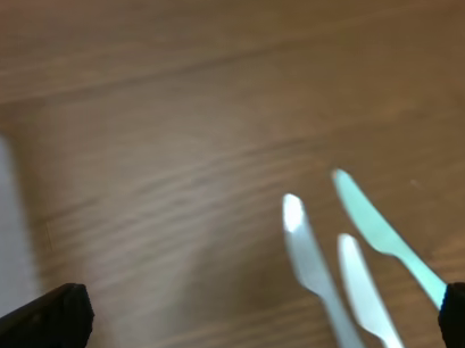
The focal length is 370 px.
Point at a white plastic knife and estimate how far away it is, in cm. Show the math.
Pixel: (366, 301)
Endpoints: (355, 312), (381, 300)
Apparent size = √((381 − 355)² + (312 − 300)²) = 29 px
Physical size ≈ 2.3 cm
Depth = focal length × physical size ÷ apparent size = 370 × 2.3 ÷ 29 = 29.3 cm
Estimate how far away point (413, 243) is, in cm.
30.2
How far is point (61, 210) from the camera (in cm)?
27.9
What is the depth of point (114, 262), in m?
0.28
